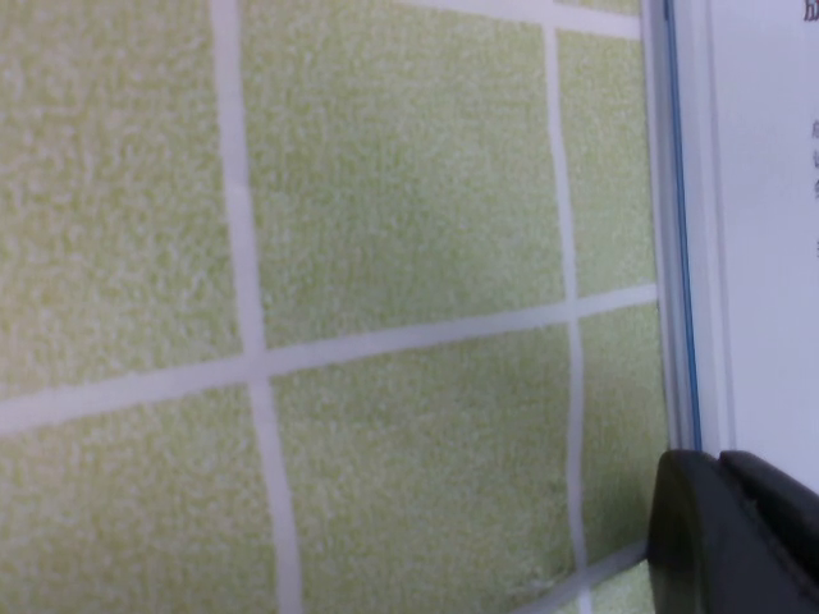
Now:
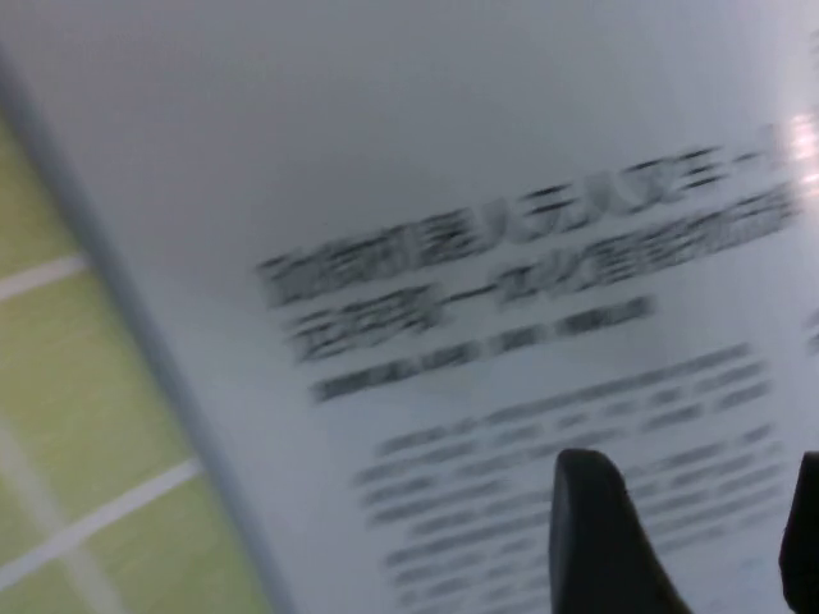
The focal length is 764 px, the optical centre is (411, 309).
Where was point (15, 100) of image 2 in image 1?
out of view
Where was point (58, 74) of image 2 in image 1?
out of view
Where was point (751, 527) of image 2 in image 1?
out of view
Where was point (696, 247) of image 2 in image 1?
out of view
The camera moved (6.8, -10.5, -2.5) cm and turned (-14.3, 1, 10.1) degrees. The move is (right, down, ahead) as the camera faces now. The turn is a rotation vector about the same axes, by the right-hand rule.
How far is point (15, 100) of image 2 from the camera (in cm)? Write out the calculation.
Same point in image 1: out of view, so can't triangulate
Depth ≈ 11.1 cm
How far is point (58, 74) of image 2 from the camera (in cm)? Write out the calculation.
Same point in image 1: out of view, so can't triangulate
Depth ≈ 11.5 cm
